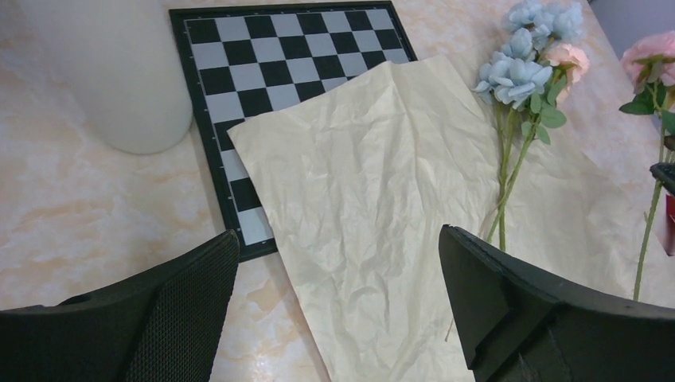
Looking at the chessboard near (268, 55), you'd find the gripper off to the right in this shot.
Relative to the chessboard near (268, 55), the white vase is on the left in the image.
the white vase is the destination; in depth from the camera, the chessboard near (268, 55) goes closer
